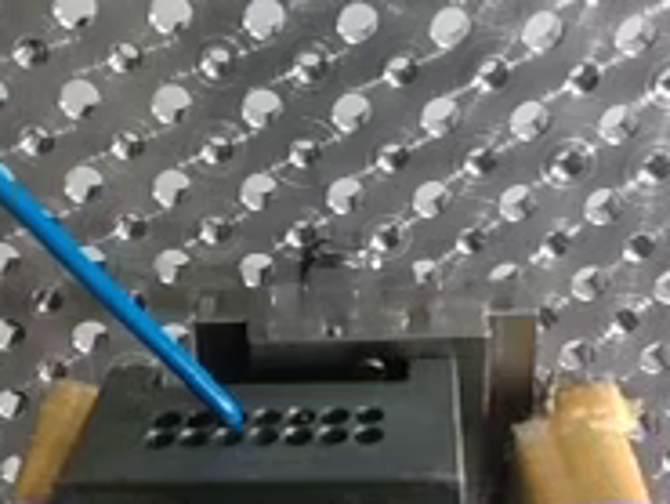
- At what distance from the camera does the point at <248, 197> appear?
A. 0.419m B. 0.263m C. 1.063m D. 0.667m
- B
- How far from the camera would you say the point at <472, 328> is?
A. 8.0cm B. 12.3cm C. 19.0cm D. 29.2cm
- B
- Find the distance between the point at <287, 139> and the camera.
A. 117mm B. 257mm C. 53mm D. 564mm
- B
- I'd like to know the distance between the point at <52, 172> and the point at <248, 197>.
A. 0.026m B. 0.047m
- B
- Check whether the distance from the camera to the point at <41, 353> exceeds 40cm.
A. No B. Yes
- A
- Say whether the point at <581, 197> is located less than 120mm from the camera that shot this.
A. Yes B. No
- B
